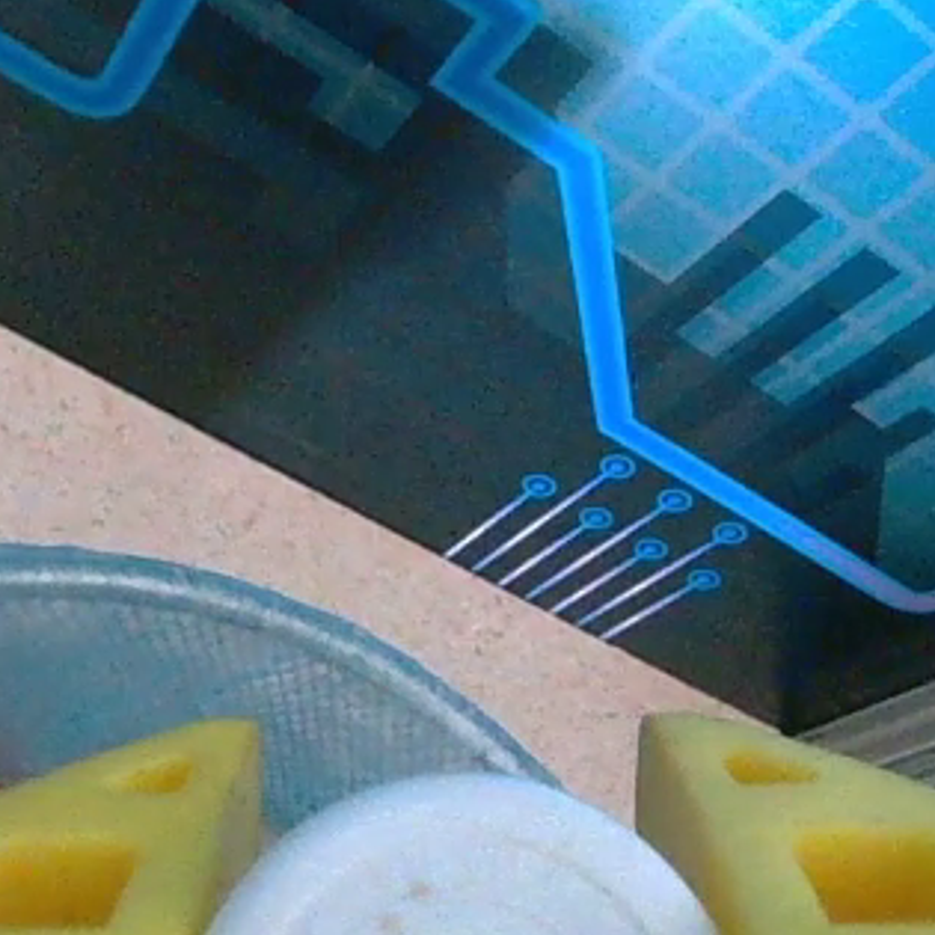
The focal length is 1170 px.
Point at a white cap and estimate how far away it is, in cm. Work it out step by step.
Location: (452, 906)
Edge pixels: (224, 908), (701, 908)
Apparent size = 701 - 224 = 477 px
True size: about 2.7 cm
Depth = focal length * true size / apparent size = 1170 * 2.7 / 477 = 6.6 cm
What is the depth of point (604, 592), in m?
0.641
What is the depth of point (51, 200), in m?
0.500
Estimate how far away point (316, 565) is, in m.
0.589
